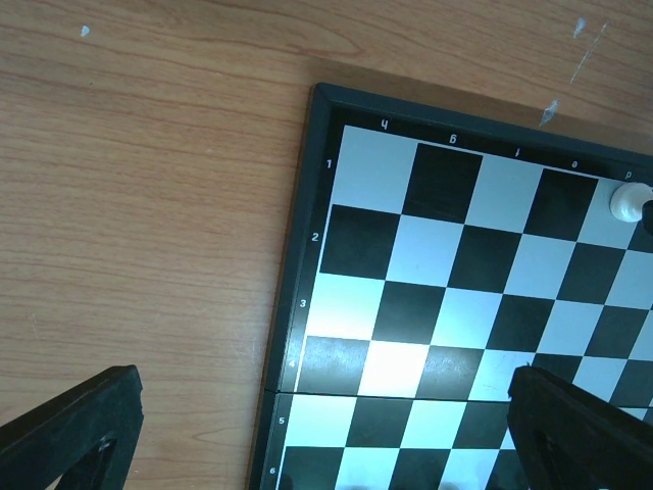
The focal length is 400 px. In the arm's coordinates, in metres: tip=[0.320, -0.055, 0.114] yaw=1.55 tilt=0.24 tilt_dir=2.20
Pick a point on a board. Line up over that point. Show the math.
Board: at (459, 254)
Going straight down, the gripper lands at: (287, 269)
Offset right in the picture ≈ 0.081 m
Offset up in the picture ≈ 0.004 m
Picture right, in the arm's axes = (cos(yaw), sin(yaw)) = (cos(1.55), sin(1.55)) = (0.021, 1.000)
Picture up, in the arm's axes = (-sin(yaw), cos(yaw)) = (-1.000, 0.021)
Move = offset right × picture right + offset up × picture up = 0.081 × (0.021, 1.000) + 0.004 × (-1.000, 0.021) = (-0.002, 0.081) m
Goal = tip + move = (0.320, -0.055) + (-0.002, 0.081) = (0.318, 0.026) m
Length of the move = √((-0.002)² + 0.081²) = 0.081 m
Already lined up (within 0.02 m)? 0.081 ≥ 0.02, so no
